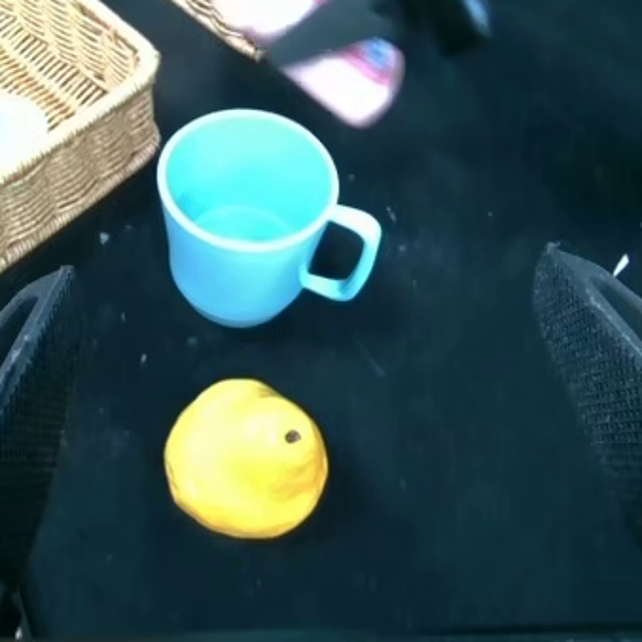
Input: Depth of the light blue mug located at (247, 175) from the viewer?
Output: 321 millimetres.
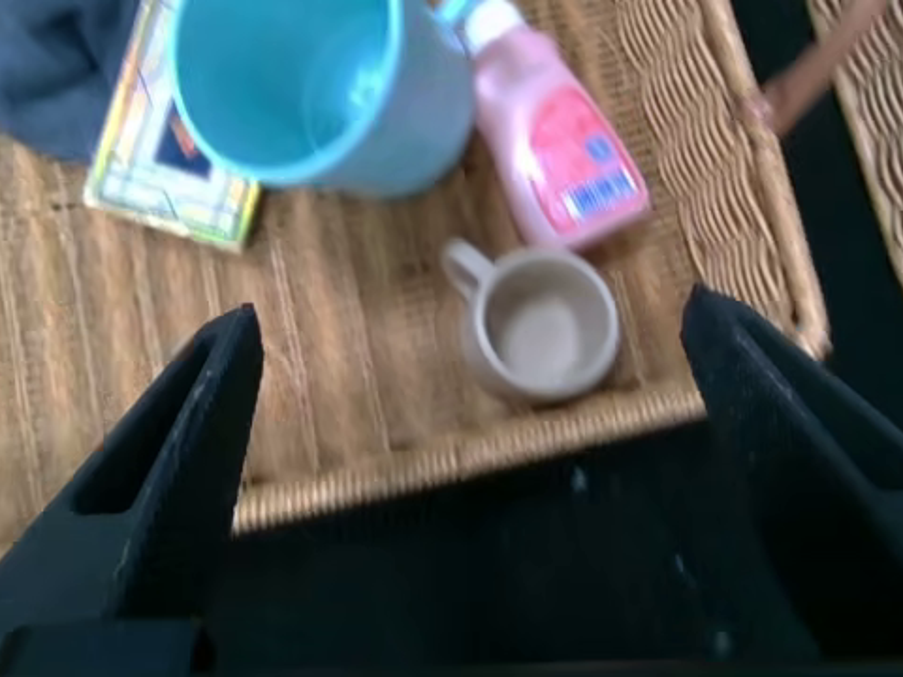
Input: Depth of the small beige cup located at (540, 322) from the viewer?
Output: 238 millimetres.
